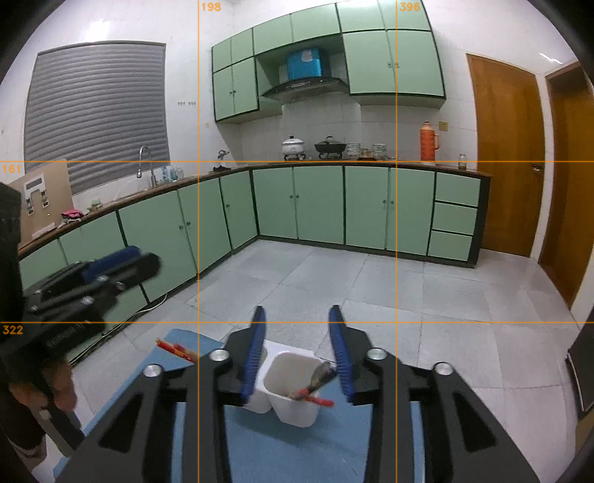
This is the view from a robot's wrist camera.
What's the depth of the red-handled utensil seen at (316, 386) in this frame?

approx. 0.20m

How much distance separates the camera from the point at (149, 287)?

approx. 1.32m

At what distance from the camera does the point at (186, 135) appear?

approx. 1.89m

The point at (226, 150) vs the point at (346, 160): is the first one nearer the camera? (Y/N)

N

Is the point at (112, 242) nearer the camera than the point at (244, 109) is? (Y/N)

Y

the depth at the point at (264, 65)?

approx. 1.78m

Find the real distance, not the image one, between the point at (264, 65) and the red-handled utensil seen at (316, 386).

approx. 2.66m

